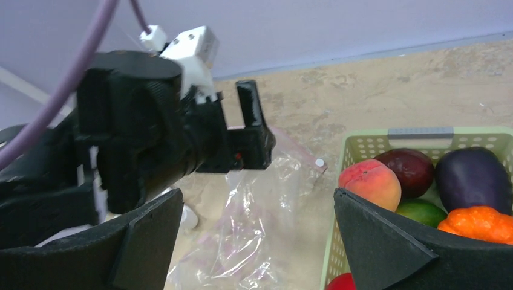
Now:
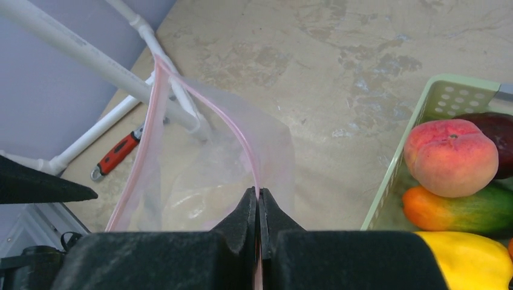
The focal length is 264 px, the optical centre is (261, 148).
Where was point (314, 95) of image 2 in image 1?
[274, 169]
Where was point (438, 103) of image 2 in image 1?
[360, 151]
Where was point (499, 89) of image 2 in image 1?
[388, 132]
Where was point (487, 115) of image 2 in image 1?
[391, 151]
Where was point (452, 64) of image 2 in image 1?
[366, 122]
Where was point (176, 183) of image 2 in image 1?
[173, 274]
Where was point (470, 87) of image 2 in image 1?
[371, 136]
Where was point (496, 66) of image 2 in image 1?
[394, 116]
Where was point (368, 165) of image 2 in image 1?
[328, 213]
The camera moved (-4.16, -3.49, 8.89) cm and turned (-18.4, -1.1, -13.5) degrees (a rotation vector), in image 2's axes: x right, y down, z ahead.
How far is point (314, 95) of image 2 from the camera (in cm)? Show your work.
Match in image 1: (274, 169)
Lens distortion: small
With the camera's turn undone = (274, 169) rotated by (18.4, 1.1, 13.5) degrees = (284, 87)
Shift in x = 284 − 314 = -30 px
Pixels from centre = 284 − 261 = 23 px
Depth = (focal length × move right − pixels from centre × move ahead) / shift = (264 × (-4.16) − 23 × 8.89) / (-30) = (-1098.24 − 204.47) / (-30) = -1302.71 / (-30) = 43.4 cm
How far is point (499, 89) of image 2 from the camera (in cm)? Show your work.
Match in image 1: (388, 132)
Lens distortion: small
With the camera's turn undone = (388, 132) rotated by (18.4, 1.1, 13.5) degrees = (412, 76)
Shift in x = 412 − 499 = -87 px
Pixels from centre = 412 − 261 = 151 px
Depth = (focal length × move right − pixels from centre × move ahead) / shift = (264 × (-4.16) − 151 × 8.89) / (-87) = (-1098.24 − 1342.39) / (-87) = -2440.63 / (-87) = 28.1 cm
